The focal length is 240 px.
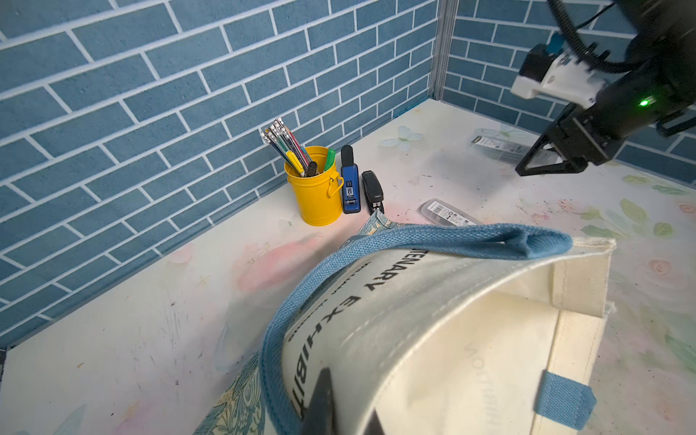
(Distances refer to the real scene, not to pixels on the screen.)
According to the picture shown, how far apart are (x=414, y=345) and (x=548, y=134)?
14.28 inches

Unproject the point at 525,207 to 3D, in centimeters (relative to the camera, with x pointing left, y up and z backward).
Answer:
(-36.1, 4.7, -47.2)

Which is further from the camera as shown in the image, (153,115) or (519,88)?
(153,115)

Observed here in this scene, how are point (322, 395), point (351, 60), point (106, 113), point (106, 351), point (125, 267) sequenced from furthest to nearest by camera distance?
point (351, 60) > point (125, 267) > point (106, 351) > point (106, 113) > point (322, 395)

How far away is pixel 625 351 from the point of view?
0.31 meters

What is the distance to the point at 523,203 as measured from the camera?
47.9cm

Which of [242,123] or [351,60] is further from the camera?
[351,60]

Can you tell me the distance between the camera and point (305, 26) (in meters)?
0.47

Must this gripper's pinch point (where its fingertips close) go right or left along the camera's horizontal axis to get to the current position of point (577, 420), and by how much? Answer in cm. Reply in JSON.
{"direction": "right", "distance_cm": 20.0}

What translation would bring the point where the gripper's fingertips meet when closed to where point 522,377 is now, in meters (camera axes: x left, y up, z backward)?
(-0.159, -0.067, -0.116)

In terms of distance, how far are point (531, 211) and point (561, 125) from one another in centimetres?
21.5

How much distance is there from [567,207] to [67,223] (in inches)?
35.38

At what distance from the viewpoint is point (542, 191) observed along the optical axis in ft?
1.61

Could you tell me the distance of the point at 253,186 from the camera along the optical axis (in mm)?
585

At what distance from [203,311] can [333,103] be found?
510 millimetres

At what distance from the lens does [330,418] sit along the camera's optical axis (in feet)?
0.23

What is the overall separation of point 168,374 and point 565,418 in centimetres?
48.3

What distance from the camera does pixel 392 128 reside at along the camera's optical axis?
2.305 ft

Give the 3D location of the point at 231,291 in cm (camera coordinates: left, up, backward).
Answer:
(19.7, -9.9, -43.8)

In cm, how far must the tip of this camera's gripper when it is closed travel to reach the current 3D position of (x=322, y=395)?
1.9

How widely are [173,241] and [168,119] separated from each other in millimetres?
243

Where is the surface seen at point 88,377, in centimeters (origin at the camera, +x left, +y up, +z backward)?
(39.4, -21.1, -37.9)

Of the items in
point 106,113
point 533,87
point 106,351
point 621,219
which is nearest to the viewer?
point 533,87

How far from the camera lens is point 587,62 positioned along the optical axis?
280 millimetres

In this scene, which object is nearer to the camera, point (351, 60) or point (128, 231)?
point (128, 231)

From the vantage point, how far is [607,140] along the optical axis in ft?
0.92

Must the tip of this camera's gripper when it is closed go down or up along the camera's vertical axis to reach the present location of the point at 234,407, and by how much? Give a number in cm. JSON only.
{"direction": "down", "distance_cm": 15.8}
